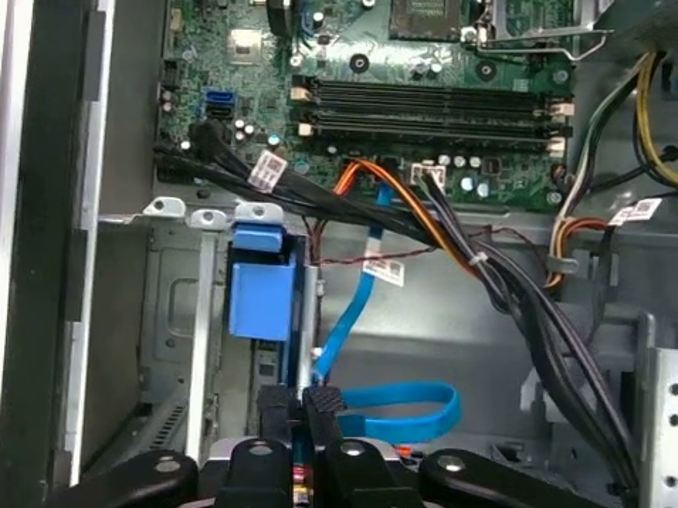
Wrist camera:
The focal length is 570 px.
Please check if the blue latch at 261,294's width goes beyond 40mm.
nope
